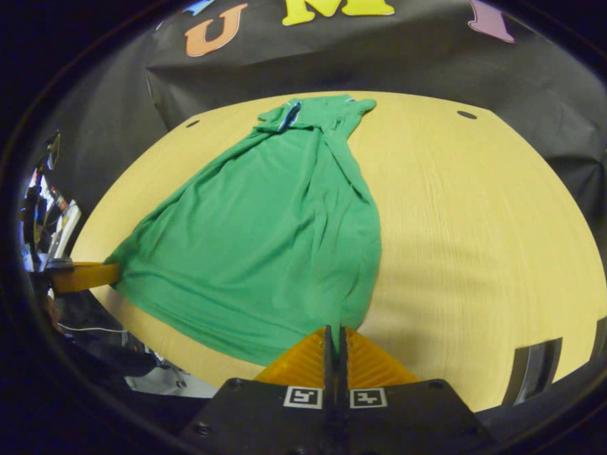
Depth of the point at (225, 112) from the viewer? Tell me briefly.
Depth: 23.4 inches.

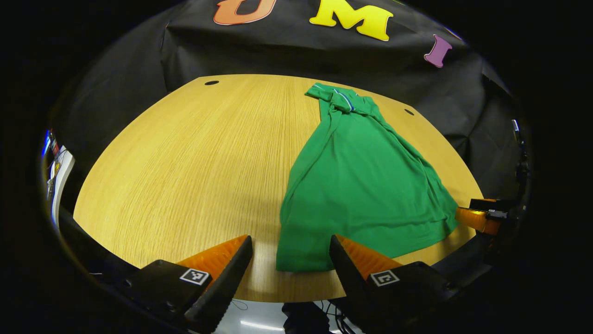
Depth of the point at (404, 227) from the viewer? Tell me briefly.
Depth: 5.8 inches.

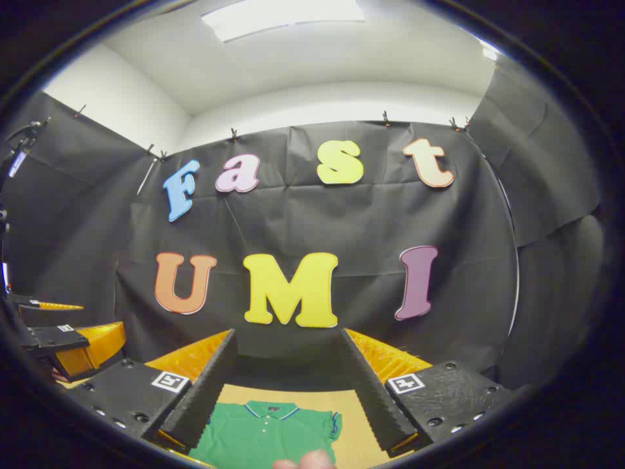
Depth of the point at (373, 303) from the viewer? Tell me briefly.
Depth: 27.1 inches.

